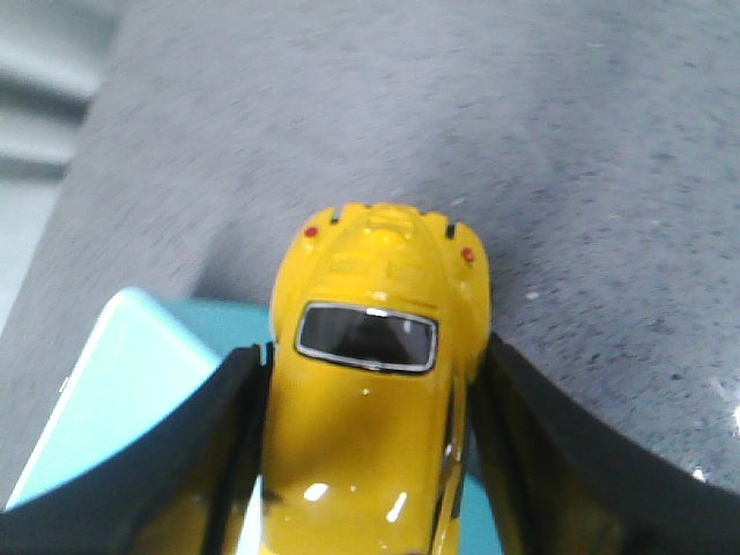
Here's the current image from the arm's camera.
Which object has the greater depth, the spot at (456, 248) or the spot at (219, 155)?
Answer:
The spot at (219, 155)
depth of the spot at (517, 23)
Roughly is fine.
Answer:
0.29 meters
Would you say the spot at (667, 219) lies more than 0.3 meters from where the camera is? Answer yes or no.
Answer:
No
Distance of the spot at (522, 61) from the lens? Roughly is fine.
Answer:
0.29 meters
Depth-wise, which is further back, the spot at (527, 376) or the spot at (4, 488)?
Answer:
The spot at (4, 488)
